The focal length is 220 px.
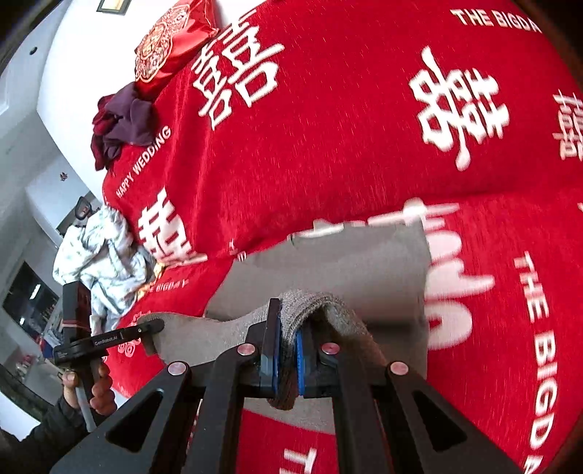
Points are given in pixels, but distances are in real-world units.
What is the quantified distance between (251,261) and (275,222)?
0.110 m

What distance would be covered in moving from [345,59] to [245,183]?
32.6cm

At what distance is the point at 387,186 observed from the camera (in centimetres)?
34.5

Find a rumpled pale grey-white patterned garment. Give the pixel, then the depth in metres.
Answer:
(102,255), 0.671 metres

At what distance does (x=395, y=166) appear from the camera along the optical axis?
31.5cm

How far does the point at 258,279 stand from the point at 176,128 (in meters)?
0.454

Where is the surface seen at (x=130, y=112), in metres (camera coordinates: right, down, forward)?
(-0.453, -0.394, 0.449)

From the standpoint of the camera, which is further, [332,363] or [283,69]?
[283,69]

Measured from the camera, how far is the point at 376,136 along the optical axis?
12.05 inches

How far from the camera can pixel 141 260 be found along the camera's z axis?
2.582 ft

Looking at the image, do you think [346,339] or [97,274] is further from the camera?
[97,274]

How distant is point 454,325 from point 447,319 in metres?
0.011

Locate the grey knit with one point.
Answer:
[204, 335]

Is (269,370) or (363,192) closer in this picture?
(269,370)

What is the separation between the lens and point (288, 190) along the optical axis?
0.422m

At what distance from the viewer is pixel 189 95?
42.2 cm

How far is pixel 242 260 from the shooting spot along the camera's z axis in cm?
54.7

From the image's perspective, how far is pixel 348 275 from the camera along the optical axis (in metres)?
0.331

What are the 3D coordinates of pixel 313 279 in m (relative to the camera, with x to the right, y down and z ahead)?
(0.046, 0.052, 0.372)
